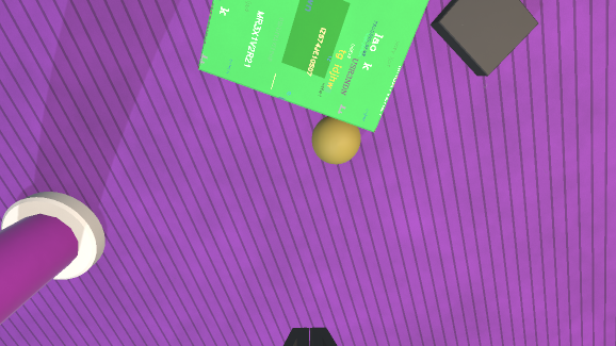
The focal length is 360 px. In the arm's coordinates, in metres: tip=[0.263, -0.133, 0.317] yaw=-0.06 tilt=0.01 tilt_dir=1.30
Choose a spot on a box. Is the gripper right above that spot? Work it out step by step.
Box: at (318, 32)
Where the gripper would land: (304, 165)
Gap right in the picture ≈ 0.011 m
Gap up in the picture ≈ 0.106 m
Picture right, in the arm's axes = (cos(yaw), sin(yaw)) = (cos(-0.06), sin(-0.06)) = (0.998, -0.060)
Picture up, in the arm's axes = (-sin(yaw), cos(yaw)) = (0.060, 0.998)
Move = gap right × picture right + gap up × picture up = 0.011 × (0.998, -0.060) + 0.106 × (0.060, 0.998) = (0.017, 0.105) m
Goal = tip + move = (0.263, -0.133) + (0.017, 0.105) = (0.280, -0.028) m
Length of the move = √(0.017² + 0.105²) = 0.106 m
Lined up (within 0.02 m)? 0.106 ≥ 0.02, so no
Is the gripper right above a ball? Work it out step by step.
Ball: at (335, 141)
Where the gripper would land: (304, 165)
Gap right in the picture ≈ 0.026 m
Gap up in the picture ≈ 0.030 m
Picture right, in the arm's axes = (cos(yaw), sin(yaw)) = (cos(-0.06), sin(-0.06)) = (0.998, -0.060)
Picture up, in the arm's axes = (-sin(yaw), cos(yaw)) = (0.060, 0.998)
Move = gap right × picture right + gap up × picture up = 0.026 × (0.998, -0.060) + 0.030 × (0.060, 0.998) = (0.028, 0.028) m
Goal = tip + move = (0.263, -0.133) + (0.028, 0.028) = (0.291, -0.105) m
Length of the move = √(0.028² + 0.028²) = 0.040 m
Lined up (within 0.02 m)? 0.040 ≥ 0.02, so no
